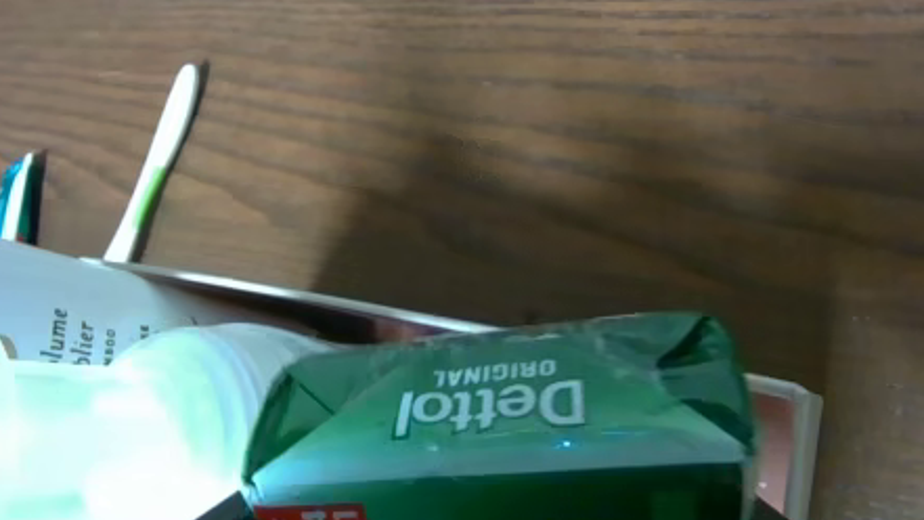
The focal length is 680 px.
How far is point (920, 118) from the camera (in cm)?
18.1
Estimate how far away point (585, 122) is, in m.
0.227
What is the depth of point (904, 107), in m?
0.184
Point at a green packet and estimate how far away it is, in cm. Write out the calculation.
Pixel: (497, 477)
Endpoints: (251, 502), (751, 487)
Span in pixels = √((751 - 251)² + (502 - 487)²) = 500 px
Physical span ≈ 5.4 cm
Depth = focal length · physical span / span in pixels = 680 · 5.4 / 500 = 7.3 cm
